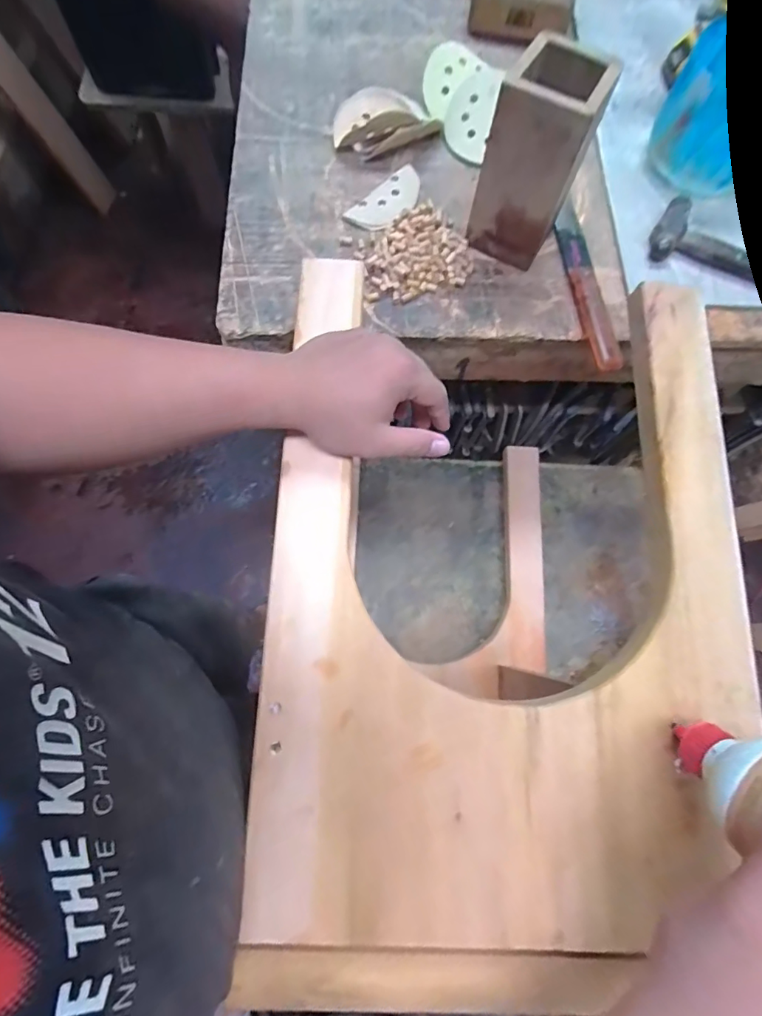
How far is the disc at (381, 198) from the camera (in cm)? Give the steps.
Edge pixels: (348, 223), (414, 169)
Real span: about 11.0 cm
Apparent span = sqrt((414 - 348)^2 + (223 - 169)^2) = 85 px
Focal length: about 480 px
Distance from the camera = focal length * real span / apparent span = 480 * 11.0 / 85 = 62.1 cm
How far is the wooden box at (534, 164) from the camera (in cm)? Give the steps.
Edge pixels: (578, 43), (484, 252)
Real span: about 25.2 cm
Apparent span = sqrt((578 - 484)^2 + (252 - 43)^2) = 229 px
Distance from the camera = focal length * real span / apparent span = 480 * 25.2 / 229 = 52.8 cm
